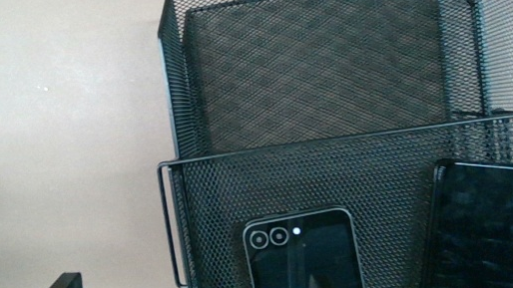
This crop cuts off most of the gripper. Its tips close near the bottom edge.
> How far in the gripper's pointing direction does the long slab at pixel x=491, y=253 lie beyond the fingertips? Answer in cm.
The fingertips would draw even with the long slab at pixel x=491, y=253 after a forward move of 7.6 cm.
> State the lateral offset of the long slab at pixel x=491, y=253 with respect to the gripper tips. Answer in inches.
Seen from the wrist camera, the long slab at pixel x=491, y=253 is offset from the fingertips by 7.1 in right.
